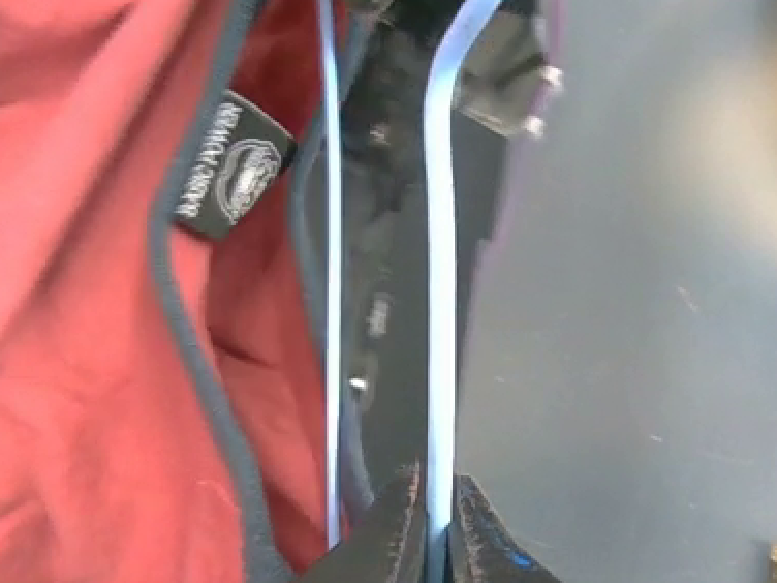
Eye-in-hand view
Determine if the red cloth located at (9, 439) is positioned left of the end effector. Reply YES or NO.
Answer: YES
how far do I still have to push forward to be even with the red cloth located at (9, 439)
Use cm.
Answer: 6.2cm ahead.
